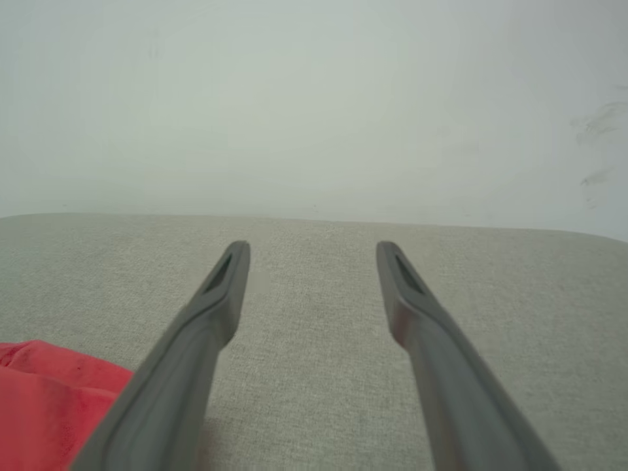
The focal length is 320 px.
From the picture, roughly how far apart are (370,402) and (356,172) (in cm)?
43.9

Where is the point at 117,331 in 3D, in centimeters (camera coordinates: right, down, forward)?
(-18.0, 8.8, 28.8)

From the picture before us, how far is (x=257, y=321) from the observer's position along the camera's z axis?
0.290 metres

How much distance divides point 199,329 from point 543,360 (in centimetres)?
27.7

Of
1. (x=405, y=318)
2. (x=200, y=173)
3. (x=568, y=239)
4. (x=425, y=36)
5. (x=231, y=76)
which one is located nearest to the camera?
(x=405, y=318)

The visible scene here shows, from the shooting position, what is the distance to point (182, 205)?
2.306 ft

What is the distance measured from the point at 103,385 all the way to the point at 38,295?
0.637 ft

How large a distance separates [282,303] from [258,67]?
42.1 cm

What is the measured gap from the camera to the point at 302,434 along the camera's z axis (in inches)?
8.05

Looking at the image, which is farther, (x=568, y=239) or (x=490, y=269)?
(x=568, y=239)

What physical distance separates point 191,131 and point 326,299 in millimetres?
473

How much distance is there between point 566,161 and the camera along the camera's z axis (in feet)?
1.689

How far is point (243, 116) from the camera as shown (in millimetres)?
581

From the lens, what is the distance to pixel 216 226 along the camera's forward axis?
1.546 feet

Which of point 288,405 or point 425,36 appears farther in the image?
point 425,36

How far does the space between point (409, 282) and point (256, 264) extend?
295 millimetres

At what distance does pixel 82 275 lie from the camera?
1.210 feet

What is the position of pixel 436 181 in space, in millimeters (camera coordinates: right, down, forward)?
(218, -97, 572)

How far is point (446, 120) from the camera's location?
1.703 ft

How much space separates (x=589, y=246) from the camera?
388mm

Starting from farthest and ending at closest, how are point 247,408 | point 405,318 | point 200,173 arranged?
point 200,173
point 247,408
point 405,318

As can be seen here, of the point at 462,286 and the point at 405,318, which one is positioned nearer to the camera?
the point at 405,318

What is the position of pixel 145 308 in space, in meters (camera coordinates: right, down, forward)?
(-0.167, 0.072, 0.313)
